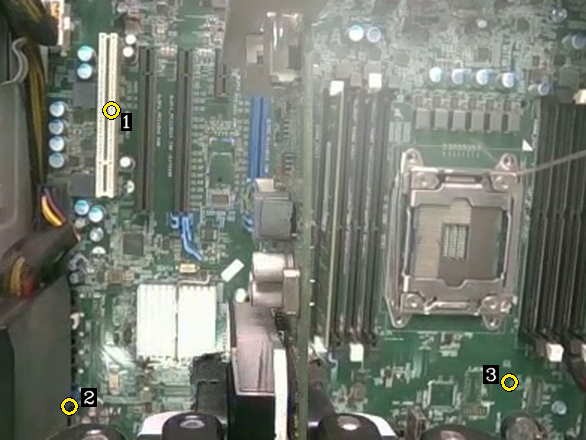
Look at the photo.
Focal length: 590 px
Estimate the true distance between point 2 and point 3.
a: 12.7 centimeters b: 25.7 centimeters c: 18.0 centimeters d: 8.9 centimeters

b

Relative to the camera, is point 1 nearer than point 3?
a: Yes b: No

a

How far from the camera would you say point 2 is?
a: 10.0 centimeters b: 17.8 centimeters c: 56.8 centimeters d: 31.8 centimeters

d

